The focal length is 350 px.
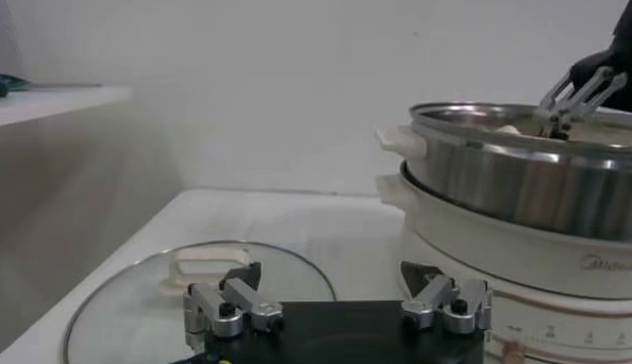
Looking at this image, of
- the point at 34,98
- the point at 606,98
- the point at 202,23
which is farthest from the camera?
the point at 202,23

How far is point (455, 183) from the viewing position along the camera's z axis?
328mm

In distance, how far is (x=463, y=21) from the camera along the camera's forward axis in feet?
2.124

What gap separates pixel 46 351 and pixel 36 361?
1.1 centimetres

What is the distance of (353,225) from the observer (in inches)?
24.72

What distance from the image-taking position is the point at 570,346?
0.304m

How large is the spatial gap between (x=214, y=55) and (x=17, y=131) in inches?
19.00

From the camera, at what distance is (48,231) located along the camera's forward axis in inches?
33.14

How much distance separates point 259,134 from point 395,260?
0.387 metres

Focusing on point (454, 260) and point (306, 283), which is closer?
point (454, 260)

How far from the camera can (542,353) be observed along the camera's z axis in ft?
1.024

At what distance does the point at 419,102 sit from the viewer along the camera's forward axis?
698 millimetres

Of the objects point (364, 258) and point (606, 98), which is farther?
point (364, 258)

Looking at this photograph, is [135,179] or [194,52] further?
[135,179]

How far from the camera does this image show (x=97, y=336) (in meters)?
0.349

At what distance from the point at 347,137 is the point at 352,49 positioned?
0.559 feet

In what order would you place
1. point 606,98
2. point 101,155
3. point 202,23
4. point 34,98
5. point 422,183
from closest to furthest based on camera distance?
point 606,98 → point 422,183 → point 34,98 → point 202,23 → point 101,155

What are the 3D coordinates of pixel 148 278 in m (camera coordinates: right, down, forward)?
(-0.218, 0.125, 0.448)

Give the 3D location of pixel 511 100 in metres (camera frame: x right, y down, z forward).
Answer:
(0.378, -0.157, 0.685)

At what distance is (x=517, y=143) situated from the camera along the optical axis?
28.3 cm

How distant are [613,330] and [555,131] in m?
0.176

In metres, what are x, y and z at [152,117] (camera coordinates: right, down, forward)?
(-0.346, -0.136, 0.738)

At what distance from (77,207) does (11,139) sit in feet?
0.644
